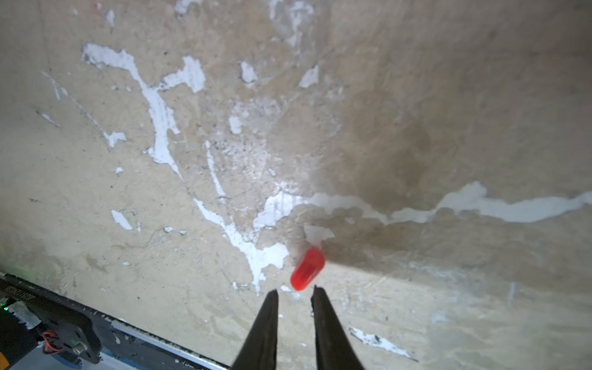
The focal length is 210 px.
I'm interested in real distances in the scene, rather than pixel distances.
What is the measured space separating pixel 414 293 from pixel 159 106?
0.156 meters

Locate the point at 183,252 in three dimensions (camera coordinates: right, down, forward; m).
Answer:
(-0.076, 0.044, 0.143)

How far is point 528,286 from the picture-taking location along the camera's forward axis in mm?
89

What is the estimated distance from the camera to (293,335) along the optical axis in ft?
0.474

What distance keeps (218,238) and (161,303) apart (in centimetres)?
10.4

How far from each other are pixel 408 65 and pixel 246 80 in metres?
0.062

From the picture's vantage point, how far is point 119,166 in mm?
129

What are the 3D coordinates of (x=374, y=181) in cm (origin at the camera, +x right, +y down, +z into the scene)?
(3.5, -0.1, 9.0)

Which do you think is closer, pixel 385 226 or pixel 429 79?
pixel 429 79

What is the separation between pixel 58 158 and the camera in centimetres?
14.2

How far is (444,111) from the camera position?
0.074m

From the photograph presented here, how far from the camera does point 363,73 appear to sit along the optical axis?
7.6cm

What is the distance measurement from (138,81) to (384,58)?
0.371ft

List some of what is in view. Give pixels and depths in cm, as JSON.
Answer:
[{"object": "desk", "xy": [416, 128], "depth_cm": 7.8}, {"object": "red sleeve", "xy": [307, 270], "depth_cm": 10.9}]

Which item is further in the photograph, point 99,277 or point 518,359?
point 99,277

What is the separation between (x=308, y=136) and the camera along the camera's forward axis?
9.0cm

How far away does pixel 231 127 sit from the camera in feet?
0.323

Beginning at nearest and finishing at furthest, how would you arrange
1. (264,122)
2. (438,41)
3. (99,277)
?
1. (438,41)
2. (264,122)
3. (99,277)
